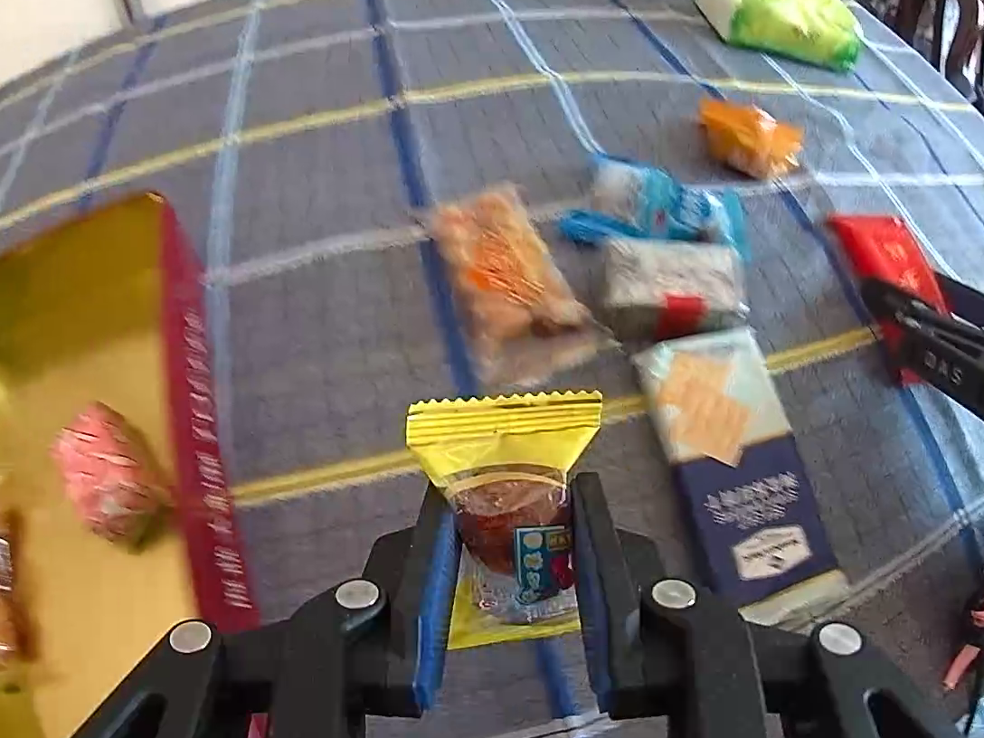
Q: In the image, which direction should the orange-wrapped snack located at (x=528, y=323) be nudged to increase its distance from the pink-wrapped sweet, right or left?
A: Right
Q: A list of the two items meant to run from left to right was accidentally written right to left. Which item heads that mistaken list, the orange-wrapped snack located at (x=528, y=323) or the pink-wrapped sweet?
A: The orange-wrapped snack
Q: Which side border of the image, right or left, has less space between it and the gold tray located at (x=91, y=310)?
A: Left
